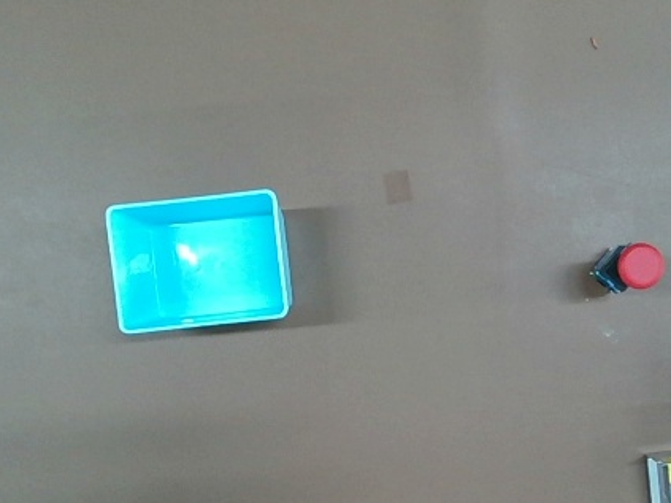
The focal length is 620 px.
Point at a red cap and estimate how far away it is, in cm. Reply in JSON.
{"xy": [640, 262], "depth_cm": 51.5}
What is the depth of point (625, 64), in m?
0.582
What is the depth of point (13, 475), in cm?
59.1
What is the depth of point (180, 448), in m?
0.592
